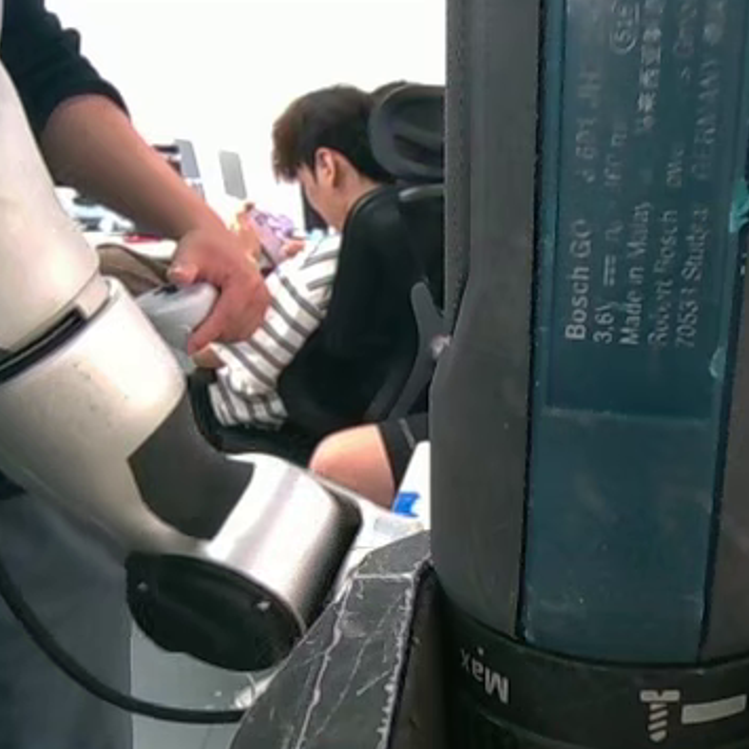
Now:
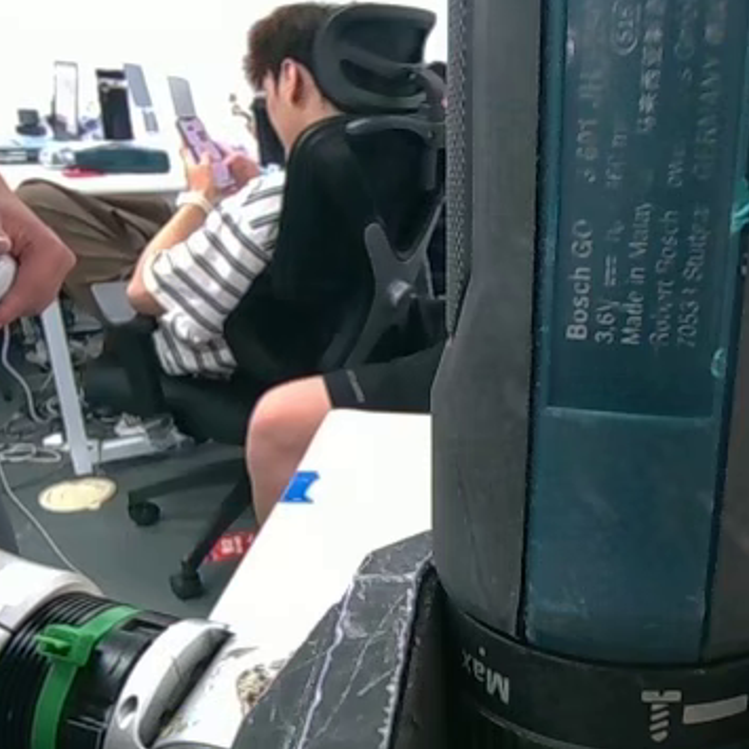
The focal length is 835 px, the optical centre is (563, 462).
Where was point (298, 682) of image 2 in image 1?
on the gripper
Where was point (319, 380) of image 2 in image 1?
[374, 429]
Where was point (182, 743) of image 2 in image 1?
hidden
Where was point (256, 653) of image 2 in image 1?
hidden
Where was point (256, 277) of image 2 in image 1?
[310, 334]
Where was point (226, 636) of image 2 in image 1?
hidden
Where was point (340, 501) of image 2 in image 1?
hidden
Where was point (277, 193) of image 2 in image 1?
[332, 256]
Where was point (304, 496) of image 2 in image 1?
[409, 511]
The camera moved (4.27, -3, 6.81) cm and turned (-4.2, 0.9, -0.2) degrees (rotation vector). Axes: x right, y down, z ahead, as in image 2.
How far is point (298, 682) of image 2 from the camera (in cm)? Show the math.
Match in image 1: it moves with the camera, so can't triangulate
Depth ≈ 6.3 cm
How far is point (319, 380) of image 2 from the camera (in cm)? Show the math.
Match in image 1: (374, 429)
Lens distortion: small
With the camera's turn undone = (374, 429) rotated by (4.2, -0.9, 0.2) degrees = (359, 366)
Disparity in x = 359 − 319 = 40 px
Pixels from centre = 359 − 563 = -204 px
Depth = (focal length × move right − pixels from centre × move ahead) / disparity = (835 × 4.27 − (-204) × 6.81) / 40 = (3565.45 − (-1389.24)) / 40 = 4954.69 / 40 = 123.9 cm
